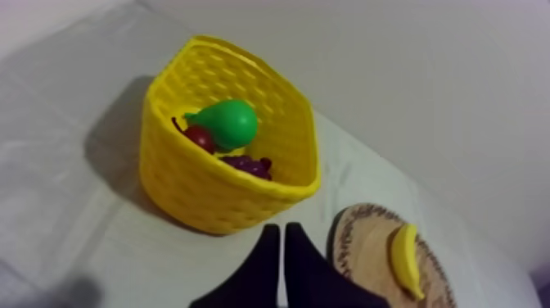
Depth to the point at <89, 237>, please. Answer: around 0.223 m
Distance between the point at <504, 35> and the point at <127, 138> please Answer: around 0.724 m
What's the range from the camera to the point at <112, 258>? Answer: around 0.224 m
Depth to the point at <127, 74>, please. Answer: around 0.399 m
Tell me the distance from the viewpoint to the point at <185, 91>. Answer: around 0.382 m
From this vantage point, how far off is the point at <127, 138>? Answer: around 0.321 m
Give the depth of the point at <487, 56> relative to the camera. Answer: around 0.545 m
